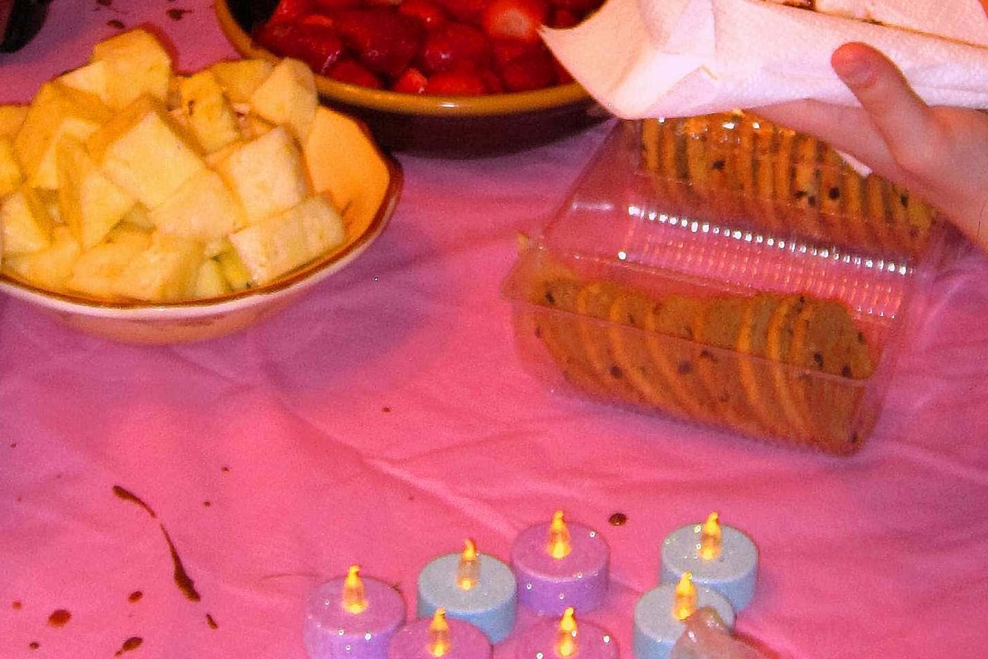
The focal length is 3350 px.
Operator: will need to grip the plastic container of cookies, how wide is it
Report lengths in cm. Reply in plain English.
Robot: Somewhere near 14.0 cm.
Operator: Between the bowl of strawberries near (429, 12) and the plastic container of cookies near (725, 280), what's the distance? Report lengths in cm. Reply in plain English.
Robot: Close to 21.9 cm.
